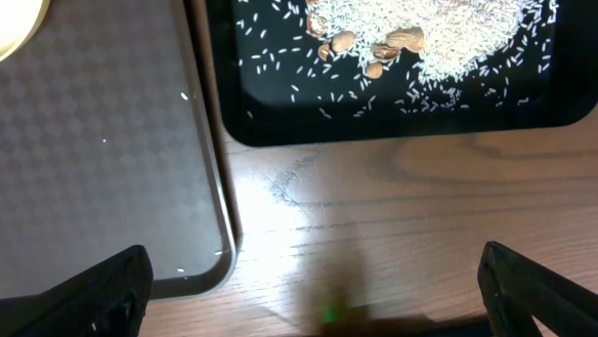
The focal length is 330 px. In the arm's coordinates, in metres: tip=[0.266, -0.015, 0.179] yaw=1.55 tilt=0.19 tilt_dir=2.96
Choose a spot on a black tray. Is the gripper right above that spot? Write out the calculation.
Black tray: at (283, 122)
Going straight down, the gripper lands at: (302, 147)
Offset right in the picture ≈ -0.016 m
Offset up in the picture ≈ 0.014 m
Picture right, in the arm's axes = (cos(yaw), sin(yaw)) = (cos(1.55), sin(1.55)) = (0.021, 1.000)
Picture up, in the arm's axes = (-sin(yaw), cos(yaw)) = (-1.000, 0.021)
Move = offset right · picture right + offset up · picture up = -0.016 · (0.021, 1.000) + 0.014 · (-1.000, 0.021) = (-0.014, -0.016) m
Target = tip + move = (0.266, -0.015) + (-0.014, -0.016) = (0.252, -0.031) m
Distance to move = √((-0.014)² + (-0.016)²) = 0.021 m
Lined up (within 0.02 m)? 0.021 ≥ 0.02, so no
